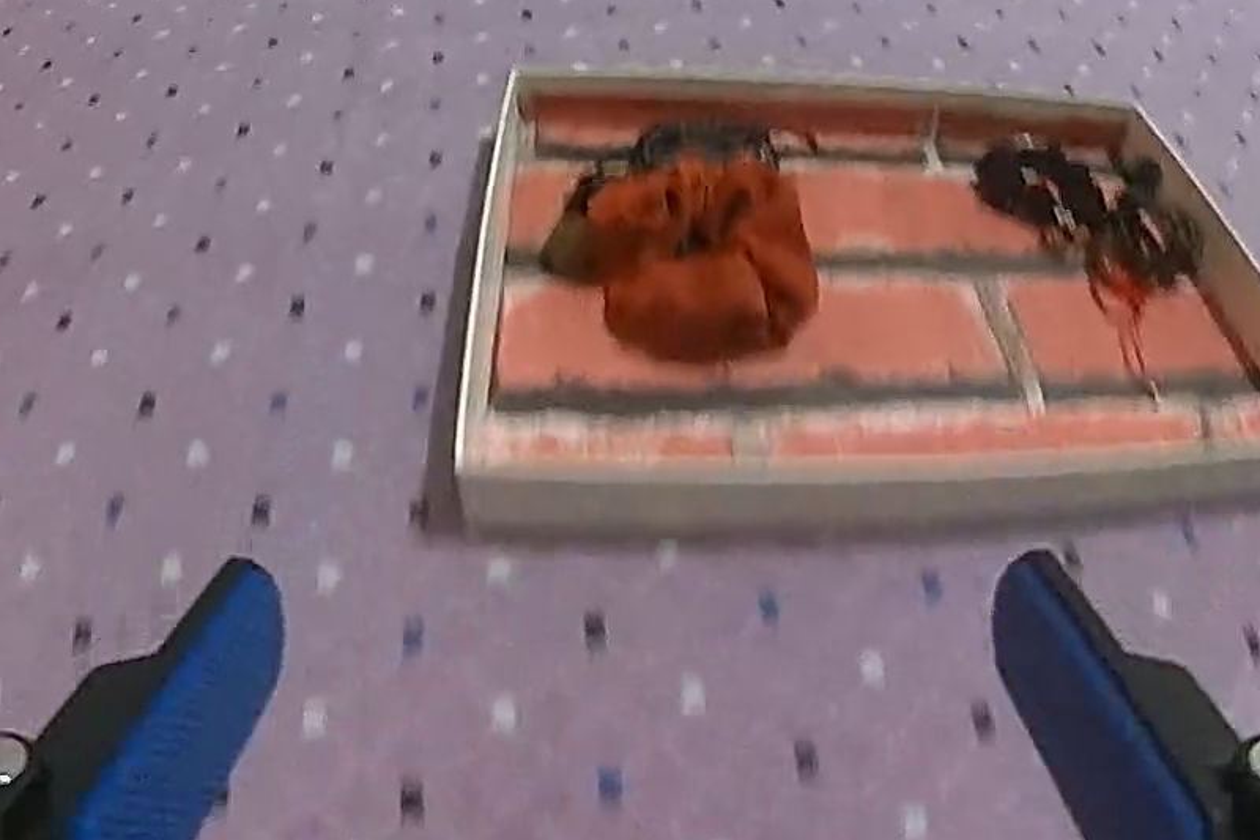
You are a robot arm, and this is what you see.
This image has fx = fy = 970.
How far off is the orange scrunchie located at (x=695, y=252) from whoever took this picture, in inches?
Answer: The camera is 14.1 inches from the orange scrunchie located at (x=695, y=252).
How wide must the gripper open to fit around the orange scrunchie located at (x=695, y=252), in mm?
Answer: I'd put it at 79 millimetres.
